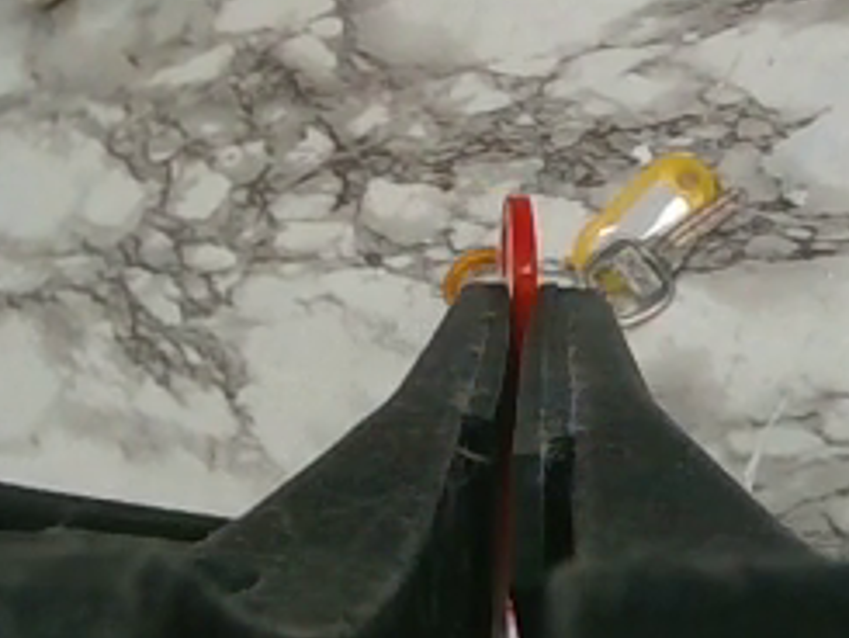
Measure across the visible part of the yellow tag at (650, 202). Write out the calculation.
Physical span: about 4.8 cm
Opposite edges: (574, 254), (709, 163)
Span in pixels = sqrt((709 - 574)^2 + (254 - 163)^2) = 163 px
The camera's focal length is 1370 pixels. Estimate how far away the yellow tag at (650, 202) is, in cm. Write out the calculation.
Depth = focal length * physical span / span in pixels = 1370 * 4.8 / 163 = 40.3 cm
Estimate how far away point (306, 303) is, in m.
0.438
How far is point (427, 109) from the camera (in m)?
0.473
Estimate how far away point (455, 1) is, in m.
0.504
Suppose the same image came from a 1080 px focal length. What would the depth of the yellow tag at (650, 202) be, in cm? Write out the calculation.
Depth = focal length * physical span / span in pixels = 1080 * 4.8 / 163 = 31.8 cm
